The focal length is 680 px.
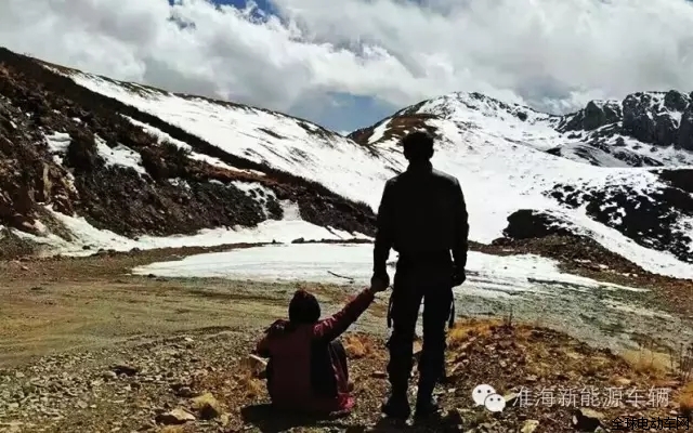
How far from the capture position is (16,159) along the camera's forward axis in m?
22.2

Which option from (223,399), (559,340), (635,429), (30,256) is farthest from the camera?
(30,256)

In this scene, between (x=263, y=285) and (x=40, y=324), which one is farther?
(x=263, y=285)

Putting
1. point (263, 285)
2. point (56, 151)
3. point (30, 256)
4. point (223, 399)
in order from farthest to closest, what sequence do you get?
point (56, 151), point (30, 256), point (263, 285), point (223, 399)

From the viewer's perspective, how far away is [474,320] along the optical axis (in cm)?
972

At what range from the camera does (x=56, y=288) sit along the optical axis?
12883 millimetres

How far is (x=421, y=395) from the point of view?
558 cm

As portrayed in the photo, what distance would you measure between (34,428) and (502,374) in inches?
158

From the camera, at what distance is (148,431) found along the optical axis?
518cm

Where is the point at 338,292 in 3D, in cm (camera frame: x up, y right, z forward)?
(-164, -17, 1474)

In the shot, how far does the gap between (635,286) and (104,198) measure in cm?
1861

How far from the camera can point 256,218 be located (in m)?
34.1

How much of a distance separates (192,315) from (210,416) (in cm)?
519

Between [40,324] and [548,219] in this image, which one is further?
[548,219]

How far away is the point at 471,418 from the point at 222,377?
2.55m

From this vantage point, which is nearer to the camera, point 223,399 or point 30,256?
point 223,399

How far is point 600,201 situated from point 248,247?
203 feet

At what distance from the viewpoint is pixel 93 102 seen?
46.2 meters

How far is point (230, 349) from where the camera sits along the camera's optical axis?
797 cm

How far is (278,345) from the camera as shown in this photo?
18.8 feet

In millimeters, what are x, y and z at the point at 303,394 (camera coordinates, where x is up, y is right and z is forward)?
(-1470, -353, 5652)

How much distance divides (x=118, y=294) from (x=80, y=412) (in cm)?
724

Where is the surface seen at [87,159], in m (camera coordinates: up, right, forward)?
(2.22, -10.11, 26.70)
